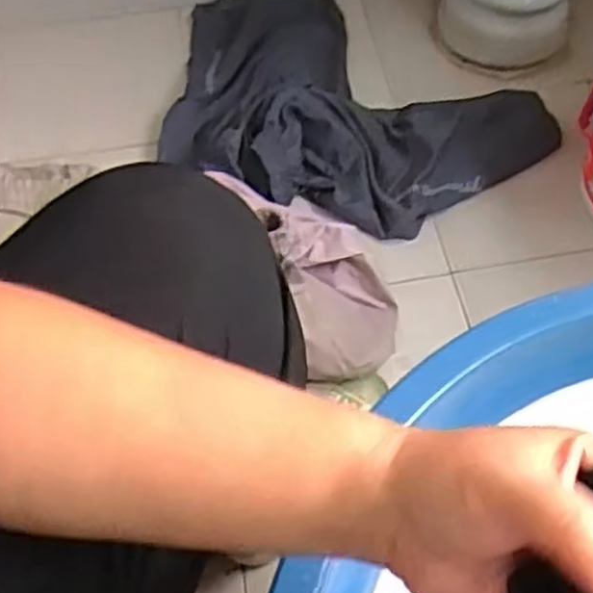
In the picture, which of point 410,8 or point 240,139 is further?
point 410,8

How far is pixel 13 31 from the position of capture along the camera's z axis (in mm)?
1304

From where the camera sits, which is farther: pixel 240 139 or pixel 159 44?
pixel 159 44

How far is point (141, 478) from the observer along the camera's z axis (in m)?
0.295

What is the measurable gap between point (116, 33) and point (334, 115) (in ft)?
1.543

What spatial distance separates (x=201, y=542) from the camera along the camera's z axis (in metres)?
0.308

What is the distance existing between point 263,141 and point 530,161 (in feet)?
1.205

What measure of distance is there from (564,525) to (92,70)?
1326 millimetres

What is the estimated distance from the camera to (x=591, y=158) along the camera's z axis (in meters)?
0.945

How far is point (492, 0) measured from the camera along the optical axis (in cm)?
110.8

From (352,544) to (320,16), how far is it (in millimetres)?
1041

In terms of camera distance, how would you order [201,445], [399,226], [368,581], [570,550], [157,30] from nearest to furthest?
[570,550]
[201,445]
[368,581]
[399,226]
[157,30]

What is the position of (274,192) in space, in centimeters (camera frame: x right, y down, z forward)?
(-2.6, -13.5, 99.4)

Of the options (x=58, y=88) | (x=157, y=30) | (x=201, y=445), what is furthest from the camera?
(x=58, y=88)

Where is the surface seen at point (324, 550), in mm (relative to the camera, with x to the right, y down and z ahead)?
(12, 97, 302)

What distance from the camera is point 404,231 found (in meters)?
0.990

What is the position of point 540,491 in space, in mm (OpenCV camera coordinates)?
(74, 59, 231)

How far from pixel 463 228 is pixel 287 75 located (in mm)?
366

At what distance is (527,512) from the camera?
23.4 centimetres

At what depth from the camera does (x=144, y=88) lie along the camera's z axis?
1390 millimetres

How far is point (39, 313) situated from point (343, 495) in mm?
143

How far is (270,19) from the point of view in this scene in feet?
3.881

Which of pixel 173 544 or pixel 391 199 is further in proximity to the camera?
pixel 391 199
